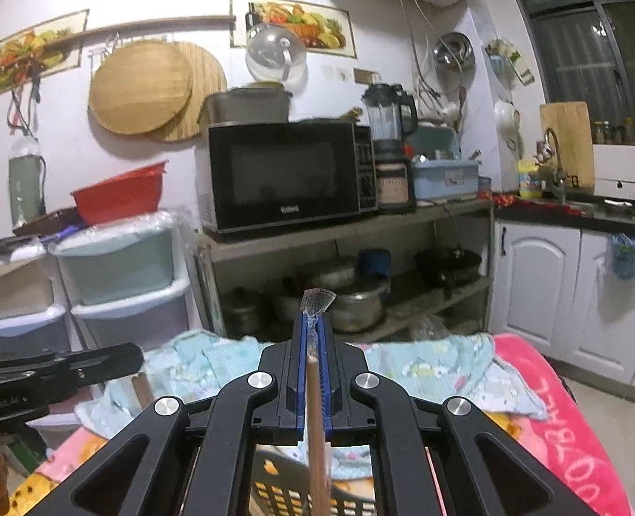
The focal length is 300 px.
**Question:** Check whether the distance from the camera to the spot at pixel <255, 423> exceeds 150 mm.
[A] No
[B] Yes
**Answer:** A

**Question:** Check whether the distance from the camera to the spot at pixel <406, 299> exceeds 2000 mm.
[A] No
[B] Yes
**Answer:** A

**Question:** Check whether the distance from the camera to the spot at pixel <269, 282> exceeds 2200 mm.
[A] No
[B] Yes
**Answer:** A

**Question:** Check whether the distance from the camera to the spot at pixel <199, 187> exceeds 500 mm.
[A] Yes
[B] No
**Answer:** A

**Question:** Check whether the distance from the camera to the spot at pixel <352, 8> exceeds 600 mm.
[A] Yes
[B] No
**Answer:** A

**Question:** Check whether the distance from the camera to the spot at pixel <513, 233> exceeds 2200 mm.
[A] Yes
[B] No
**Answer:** B

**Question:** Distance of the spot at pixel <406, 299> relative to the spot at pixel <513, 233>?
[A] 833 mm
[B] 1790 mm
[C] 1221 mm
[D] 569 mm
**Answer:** D

